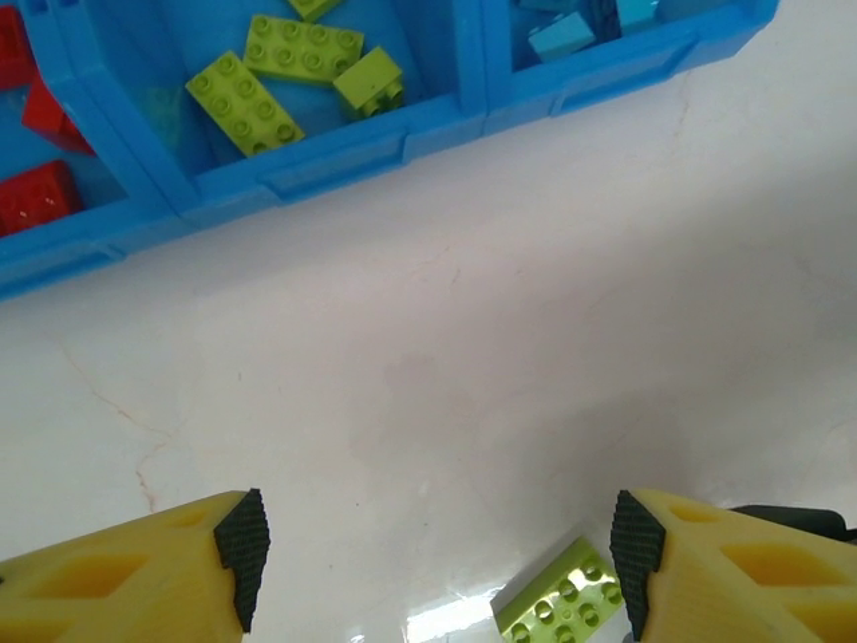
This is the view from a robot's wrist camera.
* **lateral gap from the gripper to the red lego at (36, 197):** 20 centimeters left
* **lateral gap from the gripper to the lime brick at (233, 97):** 11 centimeters left
* **lateral gap from the gripper to the green brick at (287, 50):** 8 centimeters left
* **forward gap from fingertips along the approach axis to the green brick at (287, 50):** 25 centimeters
* **the lime brick at (233, 97) z distance from camera:** 28 centimeters
* **the green brick at (287, 50) vertical misalignment, end effector frame:** 8 centimeters up
* **the red lego at (36, 197) approach depth from the gripper tips:** 20 centimeters
